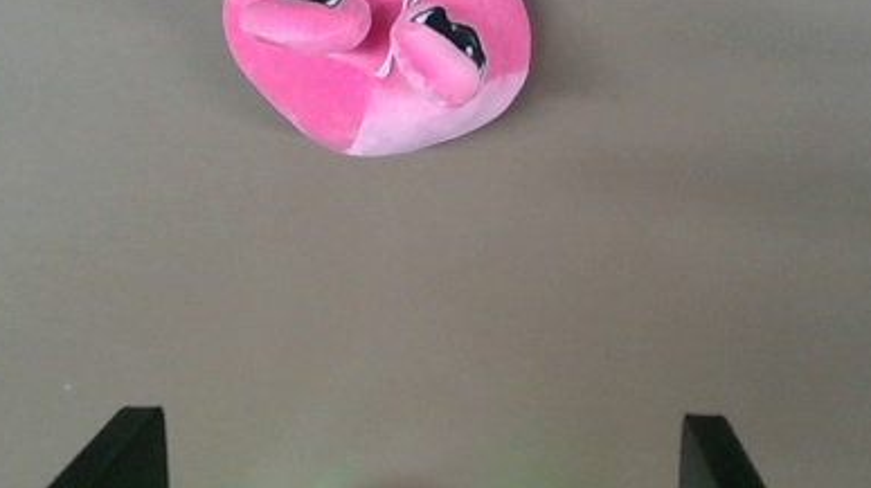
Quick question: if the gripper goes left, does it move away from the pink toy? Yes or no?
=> no
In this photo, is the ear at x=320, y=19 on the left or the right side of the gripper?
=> left
